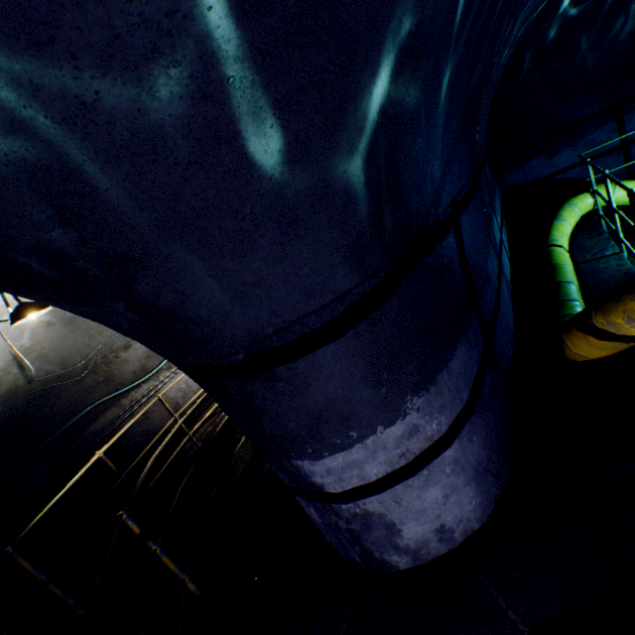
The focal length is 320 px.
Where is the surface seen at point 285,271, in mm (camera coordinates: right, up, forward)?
(-158, 226, 1558)

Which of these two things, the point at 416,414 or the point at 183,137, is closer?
the point at 183,137

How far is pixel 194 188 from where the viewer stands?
1.19 meters

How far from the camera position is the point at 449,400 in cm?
227

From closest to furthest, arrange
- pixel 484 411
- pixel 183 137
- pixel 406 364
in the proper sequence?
pixel 183 137 < pixel 406 364 < pixel 484 411

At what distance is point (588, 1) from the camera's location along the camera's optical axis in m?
5.34

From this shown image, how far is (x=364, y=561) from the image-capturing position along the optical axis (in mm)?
2611

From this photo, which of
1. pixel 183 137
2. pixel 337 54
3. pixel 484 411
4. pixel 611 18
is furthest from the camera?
pixel 611 18

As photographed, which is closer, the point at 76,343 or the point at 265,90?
the point at 265,90

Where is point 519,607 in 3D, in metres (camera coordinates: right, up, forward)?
(1.27, -1.82, 1.99)

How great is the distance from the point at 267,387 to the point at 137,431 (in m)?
6.19

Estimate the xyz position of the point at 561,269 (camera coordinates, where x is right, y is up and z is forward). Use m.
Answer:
(3.45, 0.68, 4.49)

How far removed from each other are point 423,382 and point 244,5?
2.01m

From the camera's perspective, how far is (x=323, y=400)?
1952 mm

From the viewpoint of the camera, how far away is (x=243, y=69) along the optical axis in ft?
3.26

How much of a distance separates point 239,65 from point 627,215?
832cm

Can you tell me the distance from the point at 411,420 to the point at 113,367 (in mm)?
6592

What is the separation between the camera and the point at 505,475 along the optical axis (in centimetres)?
269

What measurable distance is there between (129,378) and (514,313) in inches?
288

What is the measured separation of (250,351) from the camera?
1781 millimetres

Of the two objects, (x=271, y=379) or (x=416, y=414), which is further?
(x=416, y=414)

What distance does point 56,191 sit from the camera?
106 cm

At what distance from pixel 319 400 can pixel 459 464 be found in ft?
4.10
